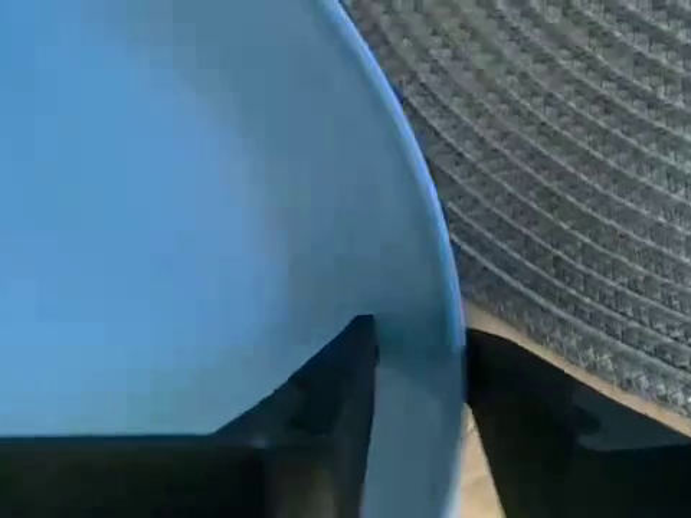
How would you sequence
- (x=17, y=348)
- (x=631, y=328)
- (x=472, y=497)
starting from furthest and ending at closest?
(x=17, y=348) > (x=472, y=497) > (x=631, y=328)

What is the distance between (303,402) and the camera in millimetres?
65

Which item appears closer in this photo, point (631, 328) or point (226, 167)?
point (631, 328)

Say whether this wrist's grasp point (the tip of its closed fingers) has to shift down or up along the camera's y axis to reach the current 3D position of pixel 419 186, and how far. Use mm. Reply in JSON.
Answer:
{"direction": "up", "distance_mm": 34}

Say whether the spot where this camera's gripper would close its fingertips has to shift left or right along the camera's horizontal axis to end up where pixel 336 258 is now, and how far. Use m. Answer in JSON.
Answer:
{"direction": "left", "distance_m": 0.021}

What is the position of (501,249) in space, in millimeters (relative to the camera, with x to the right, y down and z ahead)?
(31, -2, 90)

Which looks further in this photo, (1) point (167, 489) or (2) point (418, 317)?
(2) point (418, 317)

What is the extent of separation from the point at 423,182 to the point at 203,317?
0.07 metres

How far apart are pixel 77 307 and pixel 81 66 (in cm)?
6.0

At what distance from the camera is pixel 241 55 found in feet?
0.35

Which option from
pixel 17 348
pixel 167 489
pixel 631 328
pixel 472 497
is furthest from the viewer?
pixel 17 348

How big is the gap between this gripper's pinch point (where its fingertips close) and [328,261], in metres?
0.03

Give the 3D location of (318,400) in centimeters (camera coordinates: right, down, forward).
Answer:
(-0.4, 2.0, 6.6)

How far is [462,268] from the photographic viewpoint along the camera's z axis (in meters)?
0.09

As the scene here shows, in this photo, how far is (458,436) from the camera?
98mm

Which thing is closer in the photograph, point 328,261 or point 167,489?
point 167,489

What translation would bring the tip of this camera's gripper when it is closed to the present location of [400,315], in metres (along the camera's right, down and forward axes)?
(-0.007, -0.007, -0.007)

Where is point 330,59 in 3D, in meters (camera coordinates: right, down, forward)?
(-0.003, -0.043, 0.101)

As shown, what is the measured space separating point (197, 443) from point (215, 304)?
8.8 cm

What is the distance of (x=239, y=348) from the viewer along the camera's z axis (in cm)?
11.9

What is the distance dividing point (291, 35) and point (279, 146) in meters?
0.02

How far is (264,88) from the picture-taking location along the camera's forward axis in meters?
0.11

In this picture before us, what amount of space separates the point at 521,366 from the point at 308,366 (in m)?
0.04

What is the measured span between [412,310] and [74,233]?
0.09 metres

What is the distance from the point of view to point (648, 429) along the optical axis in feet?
0.19

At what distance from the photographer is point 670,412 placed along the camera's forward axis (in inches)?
3.33

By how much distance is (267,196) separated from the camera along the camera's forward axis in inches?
4.50
